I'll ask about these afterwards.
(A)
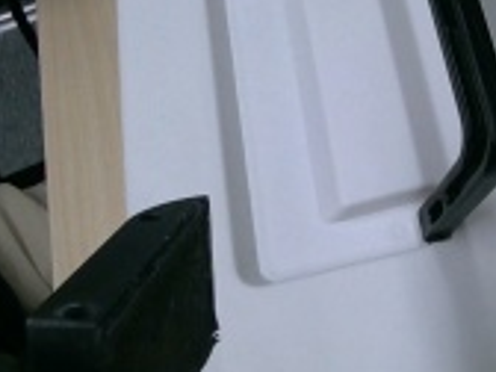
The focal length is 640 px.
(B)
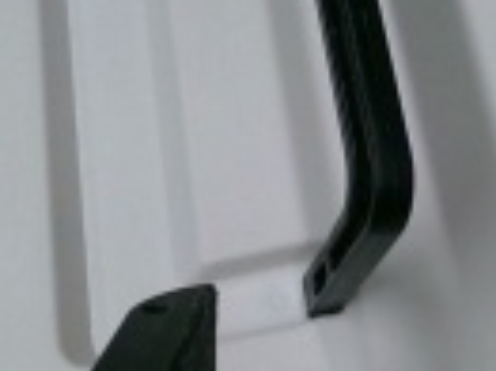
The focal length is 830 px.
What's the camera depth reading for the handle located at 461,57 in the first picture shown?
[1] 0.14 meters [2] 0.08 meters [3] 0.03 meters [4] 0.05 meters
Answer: 1
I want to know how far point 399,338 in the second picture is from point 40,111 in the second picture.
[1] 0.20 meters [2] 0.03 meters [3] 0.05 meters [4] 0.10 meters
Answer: 4
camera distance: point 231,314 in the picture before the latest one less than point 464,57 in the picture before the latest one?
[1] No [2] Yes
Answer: 1
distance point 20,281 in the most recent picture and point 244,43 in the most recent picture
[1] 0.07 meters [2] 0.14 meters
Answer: 1
